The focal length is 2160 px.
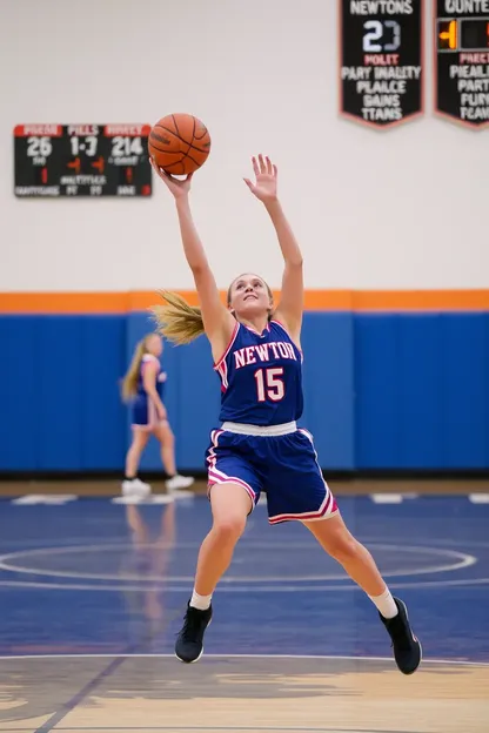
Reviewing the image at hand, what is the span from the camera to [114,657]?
994 cm

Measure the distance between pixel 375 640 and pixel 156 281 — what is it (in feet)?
53.7

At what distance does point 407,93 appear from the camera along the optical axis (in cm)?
2668

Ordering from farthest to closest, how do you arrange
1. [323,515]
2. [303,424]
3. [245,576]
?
[303,424]
[245,576]
[323,515]

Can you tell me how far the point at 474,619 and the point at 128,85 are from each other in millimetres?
16023

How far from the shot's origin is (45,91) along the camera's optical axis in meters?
26.9

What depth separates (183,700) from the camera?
8449 millimetres

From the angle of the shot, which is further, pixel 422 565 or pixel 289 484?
pixel 422 565

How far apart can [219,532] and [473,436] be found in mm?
18483

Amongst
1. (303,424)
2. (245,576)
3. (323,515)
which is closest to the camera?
(323,515)

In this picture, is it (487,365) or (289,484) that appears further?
(487,365)

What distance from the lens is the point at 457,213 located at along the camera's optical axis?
87.8 ft

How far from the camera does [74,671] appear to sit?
9367 millimetres

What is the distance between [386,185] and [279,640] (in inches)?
650

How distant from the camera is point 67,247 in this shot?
2683 cm

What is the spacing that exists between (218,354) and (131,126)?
17.9 metres

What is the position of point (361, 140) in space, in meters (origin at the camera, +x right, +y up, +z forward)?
(1.44, 2.79, 26.73)

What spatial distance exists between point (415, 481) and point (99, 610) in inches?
573

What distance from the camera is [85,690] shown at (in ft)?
28.7

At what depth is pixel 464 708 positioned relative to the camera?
321 inches

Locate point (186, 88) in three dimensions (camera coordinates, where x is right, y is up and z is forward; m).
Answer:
(-0.72, 3.44, 26.75)

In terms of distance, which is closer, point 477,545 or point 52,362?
point 477,545

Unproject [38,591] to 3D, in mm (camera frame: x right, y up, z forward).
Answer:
(-1278, -1395, 13414)
